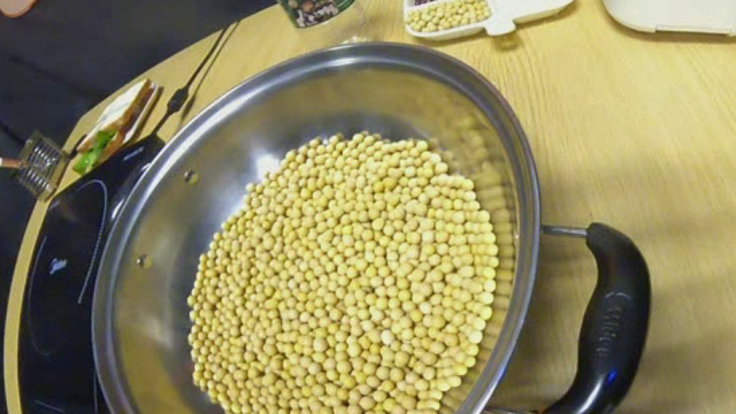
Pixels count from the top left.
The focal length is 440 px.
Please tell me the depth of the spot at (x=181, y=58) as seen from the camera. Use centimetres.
60.2 centimetres, roughly.

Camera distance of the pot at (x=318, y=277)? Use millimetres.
Roughly 229 millimetres from the viewpoint.

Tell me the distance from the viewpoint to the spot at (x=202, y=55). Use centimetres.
Maybe 55.8 centimetres.

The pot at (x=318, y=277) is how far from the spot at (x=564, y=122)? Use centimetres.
Approximately 16.4 centimetres.

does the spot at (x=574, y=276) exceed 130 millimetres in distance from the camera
yes

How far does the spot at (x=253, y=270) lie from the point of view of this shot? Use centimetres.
The depth is 25.1 centimetres.

